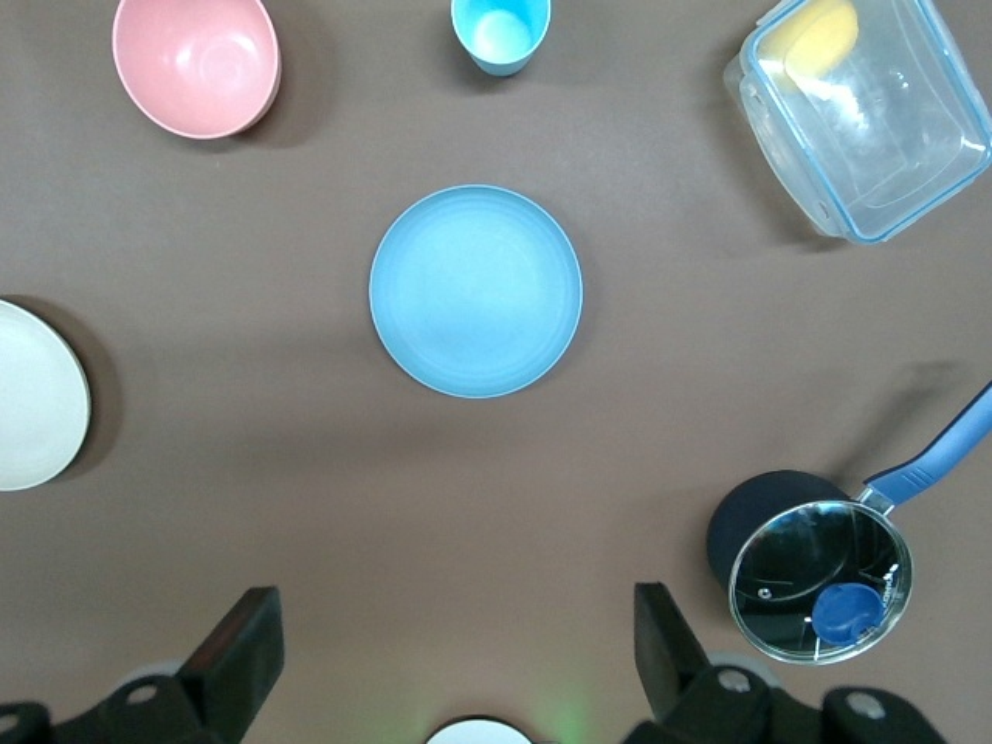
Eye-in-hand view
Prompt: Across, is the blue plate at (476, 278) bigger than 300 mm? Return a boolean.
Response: False

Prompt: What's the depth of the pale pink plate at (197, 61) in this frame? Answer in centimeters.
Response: 53.3

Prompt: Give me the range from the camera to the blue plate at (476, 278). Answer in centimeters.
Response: 58.1

